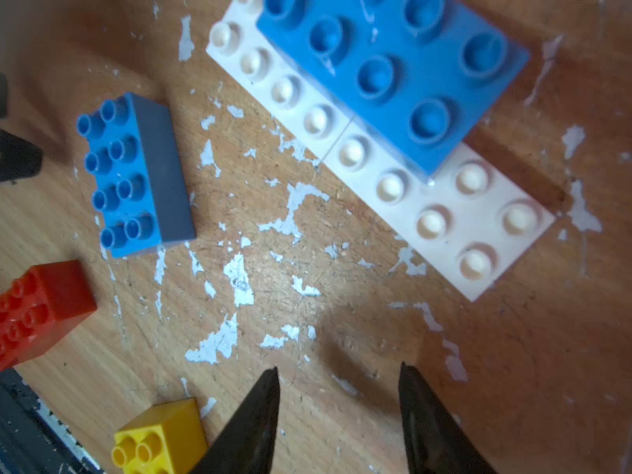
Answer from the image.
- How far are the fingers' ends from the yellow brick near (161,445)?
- 9.5 centimeters.
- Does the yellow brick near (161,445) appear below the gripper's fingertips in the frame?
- Yes.
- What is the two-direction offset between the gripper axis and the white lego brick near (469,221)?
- Right 4.1 centimeters, up 5.3 centimeters.
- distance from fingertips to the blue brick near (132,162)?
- 12.5 centimeters.
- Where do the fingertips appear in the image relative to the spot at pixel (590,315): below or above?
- Below.
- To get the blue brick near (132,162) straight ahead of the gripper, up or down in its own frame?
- Up.
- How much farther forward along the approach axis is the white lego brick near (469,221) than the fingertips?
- 1.5 centimeters.
